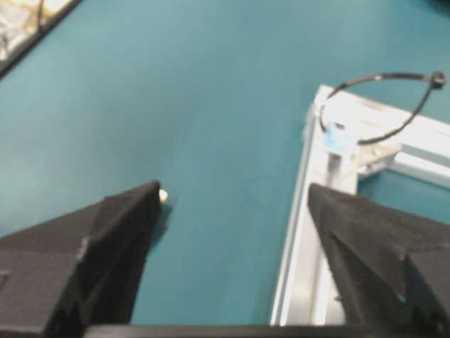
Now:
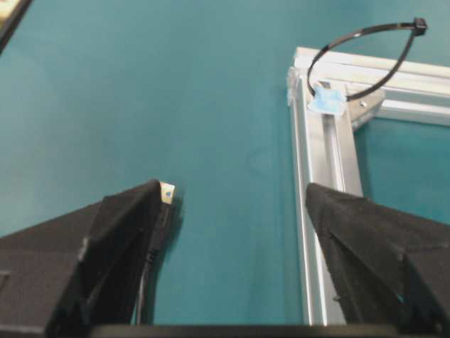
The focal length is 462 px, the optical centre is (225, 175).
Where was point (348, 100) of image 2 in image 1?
[359, 144]
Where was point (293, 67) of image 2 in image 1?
[313, 104]
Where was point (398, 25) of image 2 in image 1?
[416, 75]
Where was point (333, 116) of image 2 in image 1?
[340, 157]
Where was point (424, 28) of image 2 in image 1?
[442, 82]
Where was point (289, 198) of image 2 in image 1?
[281, 229]
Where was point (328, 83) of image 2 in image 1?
[344, 126]
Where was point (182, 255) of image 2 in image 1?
[159, 262]
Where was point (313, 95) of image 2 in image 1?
[323, 132]
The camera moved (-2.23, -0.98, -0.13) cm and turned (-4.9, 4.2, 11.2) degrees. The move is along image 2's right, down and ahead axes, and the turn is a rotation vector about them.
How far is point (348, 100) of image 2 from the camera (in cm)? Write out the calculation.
Match in image 1: (359, 144)
Lens distortion: small
Corrected for the turn = (359, 144) rotated by (4.9, -4.2, -11.2) degrees = (312, 83)
Disparity in x = 312 - 348 = -36 px
Pixels from centre = 312 - 225 = 87 px
Depth = (focal length * move right - pixels from centre * move ahead) / disparity = (462 * (-2.23) - 87 * (-0.13)) / (-36) = (-1030.26 - (-11.31)) / (-36) = -1018.95 / (-36) = 28.3 cm
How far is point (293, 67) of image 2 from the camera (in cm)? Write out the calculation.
Match in image 1: (313, 104)
Lens distortion: small
Corrected for the turn = (313, 104) rotated by (4.9, -4.2, -11.2) degrees = (260, 51)
Disparity in x = 260 - 293 = -33 px
Pixels from centre = 260 - 225 = 35 px
Depth = (focal length * move right - pixels from centre * move ahead) / disparity = (462 * (-2.23) - 35 * (-0.13)) / (-33) = (-1030.26 - (-4.55)) / (-33) = -1025.71 / (-33) = 31.1 cm
